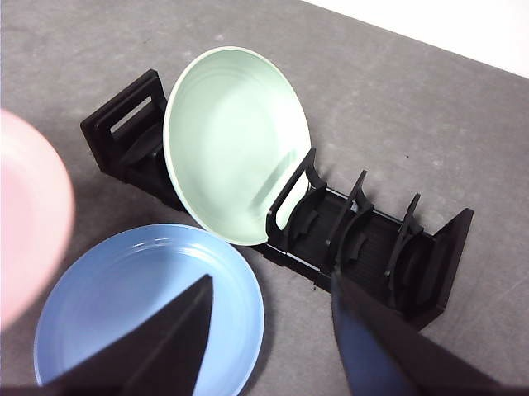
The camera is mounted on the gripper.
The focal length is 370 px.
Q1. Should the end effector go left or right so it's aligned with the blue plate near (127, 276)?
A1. I'm going with left.

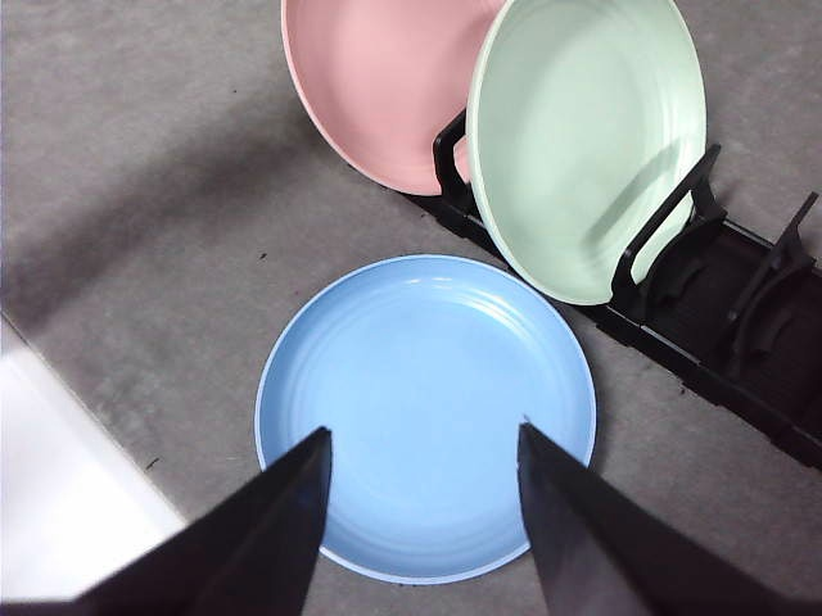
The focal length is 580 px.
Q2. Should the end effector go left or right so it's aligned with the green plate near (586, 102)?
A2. I'm going with right.

